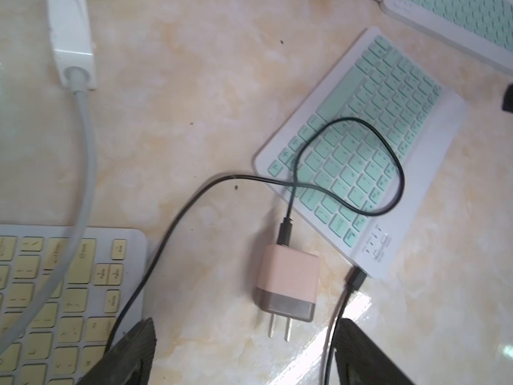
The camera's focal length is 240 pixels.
need to line the fingers up with the yellow-keyed keyboard near (21, 297), which way, left or right?
=> left
need to line the fingers up with the pink charger near (287, 281), which way, left or right?
=> right
I need the approach-axis distance from the fingertips to the yellow-keyed keyboard near (21, 297). (Unit: mm) Just the number.
=> 51
Along the gripper's pointing direction, how far is the fingertip plane from the pink charger near (287, 281), in mm? Just the number.
=> 66
